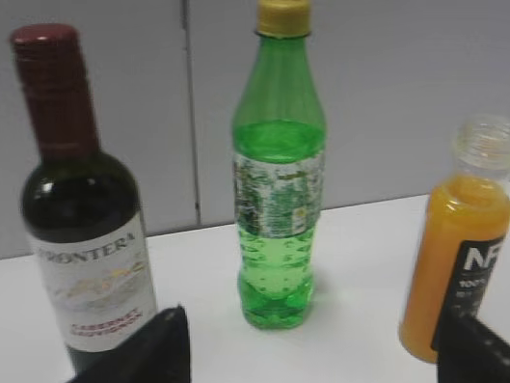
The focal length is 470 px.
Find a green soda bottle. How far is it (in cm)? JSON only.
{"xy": [278, 124], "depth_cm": 31.6}
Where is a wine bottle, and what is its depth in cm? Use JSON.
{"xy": [81, 200], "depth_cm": 27.2}
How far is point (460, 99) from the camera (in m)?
0.568
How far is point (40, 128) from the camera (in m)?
0.257
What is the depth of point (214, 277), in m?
0.486
